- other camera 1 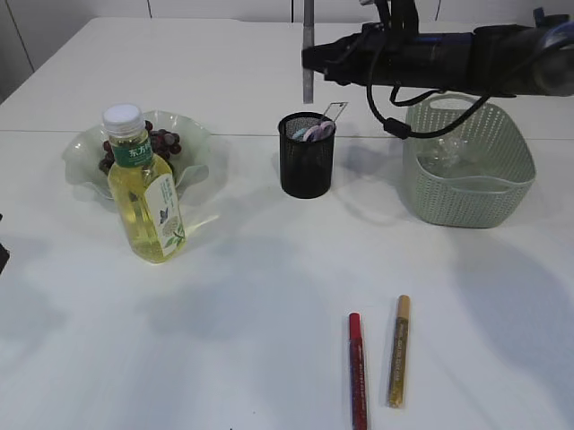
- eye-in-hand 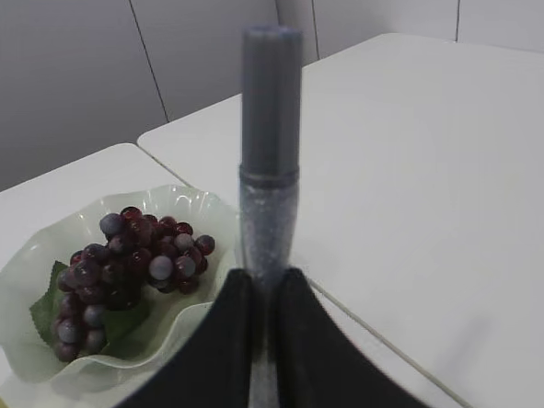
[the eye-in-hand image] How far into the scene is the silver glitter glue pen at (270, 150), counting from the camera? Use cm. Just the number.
9.4
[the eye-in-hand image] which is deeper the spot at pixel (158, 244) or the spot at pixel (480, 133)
spot at pixel (480, 133)
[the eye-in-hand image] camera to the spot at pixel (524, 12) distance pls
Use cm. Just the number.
75.7
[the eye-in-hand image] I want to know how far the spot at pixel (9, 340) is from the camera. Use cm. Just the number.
34.5
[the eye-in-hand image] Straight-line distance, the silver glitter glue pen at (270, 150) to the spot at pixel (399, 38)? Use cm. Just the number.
94.1
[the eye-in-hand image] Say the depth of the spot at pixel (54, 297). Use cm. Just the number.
38.6
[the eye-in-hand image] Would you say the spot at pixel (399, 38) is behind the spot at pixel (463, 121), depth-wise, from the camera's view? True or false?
true
